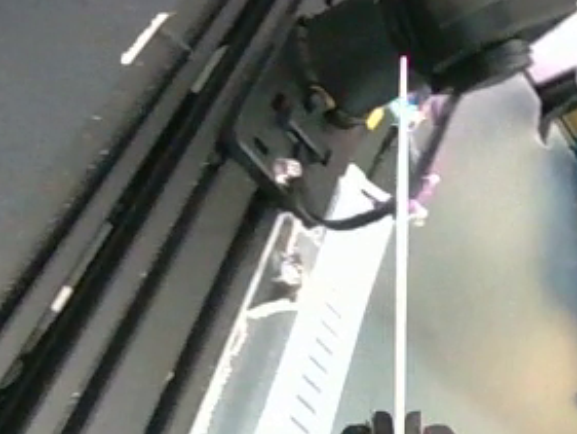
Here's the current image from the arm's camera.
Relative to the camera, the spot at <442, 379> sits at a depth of 467 millimeters.
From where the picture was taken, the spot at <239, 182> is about 383 millimeters away.
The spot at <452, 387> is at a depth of 473 millimeters.
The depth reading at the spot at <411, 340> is 455 millimeters.
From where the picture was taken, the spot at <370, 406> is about 402 millimeters away.
